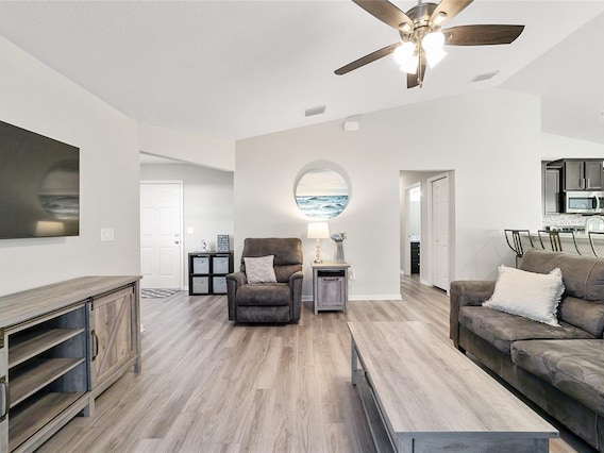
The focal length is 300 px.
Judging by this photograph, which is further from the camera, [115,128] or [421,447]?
[115,128]

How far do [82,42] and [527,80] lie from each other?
542 centimetres

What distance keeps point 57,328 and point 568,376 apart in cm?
300

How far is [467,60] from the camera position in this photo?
3.53 meters

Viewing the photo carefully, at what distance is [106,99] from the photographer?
9.47 feet

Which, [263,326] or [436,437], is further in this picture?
[263,326]

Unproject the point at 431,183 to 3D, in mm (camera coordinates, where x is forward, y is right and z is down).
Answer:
(5863, 2502, -831)

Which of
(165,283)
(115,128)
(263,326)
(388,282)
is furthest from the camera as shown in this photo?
(165,283)

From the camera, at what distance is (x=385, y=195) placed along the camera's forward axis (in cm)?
490

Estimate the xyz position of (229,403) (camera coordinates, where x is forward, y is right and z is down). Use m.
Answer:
(2.10, -0.50, 1.22)

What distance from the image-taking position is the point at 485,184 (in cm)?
492

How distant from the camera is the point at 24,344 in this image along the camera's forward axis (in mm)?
1747

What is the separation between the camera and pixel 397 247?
4901 millimetres

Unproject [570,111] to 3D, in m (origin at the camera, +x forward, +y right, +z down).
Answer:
(5.05, 4.50, -1.93)

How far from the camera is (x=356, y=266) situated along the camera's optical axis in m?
4.89

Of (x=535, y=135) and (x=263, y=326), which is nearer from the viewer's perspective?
(x=263, y=326)

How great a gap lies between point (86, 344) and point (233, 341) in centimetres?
146

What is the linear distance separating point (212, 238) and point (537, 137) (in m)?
5.84

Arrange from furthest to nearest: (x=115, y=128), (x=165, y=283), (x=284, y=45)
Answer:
(x=165, y=283) > (x=115, y=128) > (x=284, y=45)

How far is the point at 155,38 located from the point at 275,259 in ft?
9.57

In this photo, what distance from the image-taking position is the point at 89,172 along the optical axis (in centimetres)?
274

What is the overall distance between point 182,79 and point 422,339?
2.92 meters

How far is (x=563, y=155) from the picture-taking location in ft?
20.0
